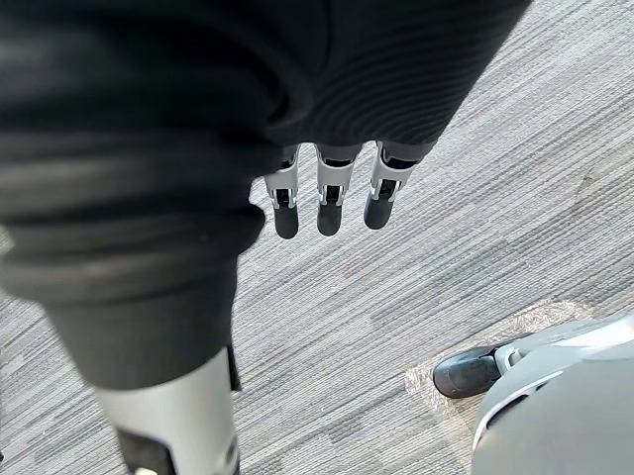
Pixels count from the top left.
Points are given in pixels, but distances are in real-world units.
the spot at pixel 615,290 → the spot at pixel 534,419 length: 44.6cm
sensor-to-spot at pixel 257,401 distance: 61.0cm
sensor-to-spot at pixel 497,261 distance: 51.5cm
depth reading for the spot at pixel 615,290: 45.5cm
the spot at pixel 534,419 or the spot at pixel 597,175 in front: the spot at pixel 534,419
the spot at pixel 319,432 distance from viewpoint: 55.7cm
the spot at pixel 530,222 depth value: 51.1cm
